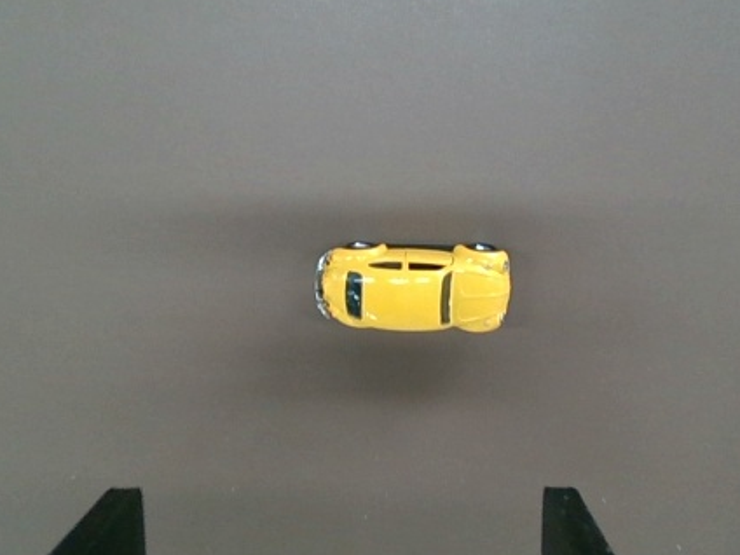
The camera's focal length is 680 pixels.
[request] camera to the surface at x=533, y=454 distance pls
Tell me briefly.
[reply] Looking through the camera, the surface at x=533, y=454 is about 0.424 meters away.
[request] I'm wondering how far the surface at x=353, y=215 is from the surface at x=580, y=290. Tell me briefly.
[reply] A string stretched from the surface at x=580, y=290 to the surface at x=353, y=215 would measure 0.139 meters.
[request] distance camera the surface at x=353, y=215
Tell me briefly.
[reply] The camera sees the surface at x=353, y=215 at a depth of 0.387 meters.
